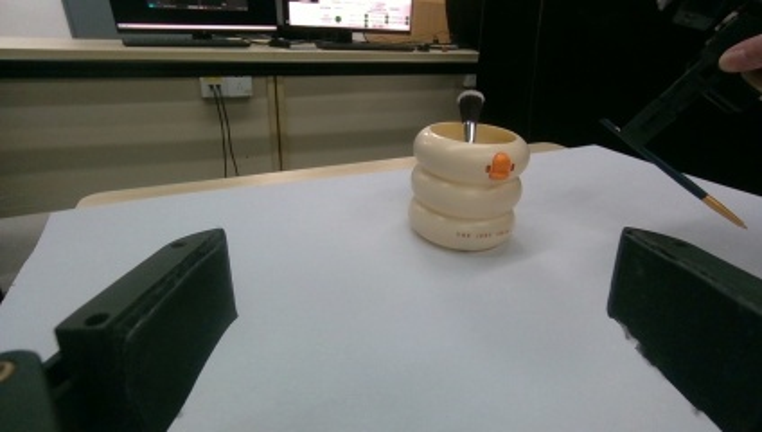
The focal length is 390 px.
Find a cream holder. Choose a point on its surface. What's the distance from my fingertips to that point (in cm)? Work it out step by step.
Where the fingertips would meet: at (414, 241), depth ≈ 11.4 cm
Cream holder: at (469, 186), depth ≈ 32.2 cm
Ahead = object depth - fingertip depth = 32.2 - 11.4 = 20.8 cm
Right of the fingertips ≈ 6.3 cm
Down from the fingertips ≈ -3.2 cm
Total distance = √(ahead² + right² + down²) = √(20.8² + 6.3² + (-3.2)²) = 22.0 cm
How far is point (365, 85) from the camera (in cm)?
164.5
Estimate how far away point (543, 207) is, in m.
0.445
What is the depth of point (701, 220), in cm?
43.6
